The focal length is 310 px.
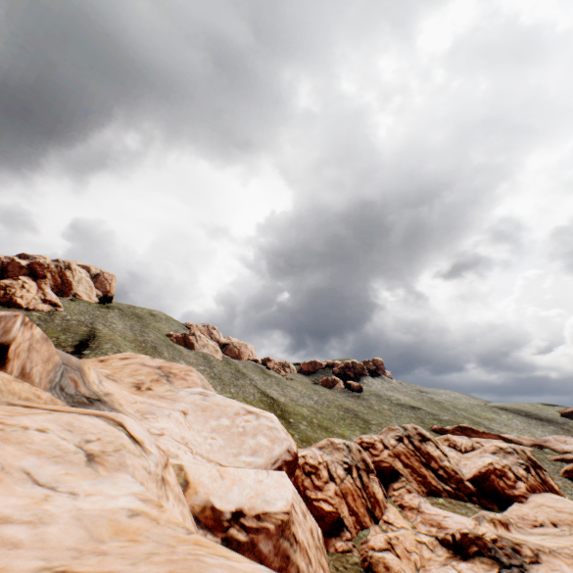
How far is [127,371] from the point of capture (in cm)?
2272

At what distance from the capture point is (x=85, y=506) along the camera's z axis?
15.3 feet

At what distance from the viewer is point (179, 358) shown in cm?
7778

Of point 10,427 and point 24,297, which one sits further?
point 24,297

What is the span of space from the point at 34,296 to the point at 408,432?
286 ft

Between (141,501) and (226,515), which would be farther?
(226,515)

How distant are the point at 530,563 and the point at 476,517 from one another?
20.1 ft

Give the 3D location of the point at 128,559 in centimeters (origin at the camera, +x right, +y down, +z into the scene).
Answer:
(-175, 302, 347)

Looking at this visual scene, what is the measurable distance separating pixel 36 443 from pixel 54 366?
8283mm

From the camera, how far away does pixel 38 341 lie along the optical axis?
11824 millimetres

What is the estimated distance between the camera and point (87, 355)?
55.6m

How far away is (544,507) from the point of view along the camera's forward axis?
40389 millimetres

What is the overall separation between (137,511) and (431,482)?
5110 cm

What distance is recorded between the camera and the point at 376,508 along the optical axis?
119 feet

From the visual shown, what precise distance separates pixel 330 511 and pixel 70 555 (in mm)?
35538

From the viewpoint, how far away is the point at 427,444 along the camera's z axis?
49.4m

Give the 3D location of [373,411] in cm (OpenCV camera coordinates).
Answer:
(2130, 3109, 7856)

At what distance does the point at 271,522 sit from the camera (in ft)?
33.8

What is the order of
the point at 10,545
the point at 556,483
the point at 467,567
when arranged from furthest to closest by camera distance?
the point at 556,483
the point at 467,567
the point at 10,545

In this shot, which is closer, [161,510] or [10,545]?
[10,545]

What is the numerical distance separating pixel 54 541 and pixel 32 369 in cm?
1035

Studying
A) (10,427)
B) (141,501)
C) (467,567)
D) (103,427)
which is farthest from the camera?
(467,567)

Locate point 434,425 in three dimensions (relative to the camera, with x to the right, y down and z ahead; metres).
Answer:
(34.23, 32.54, 74.65)
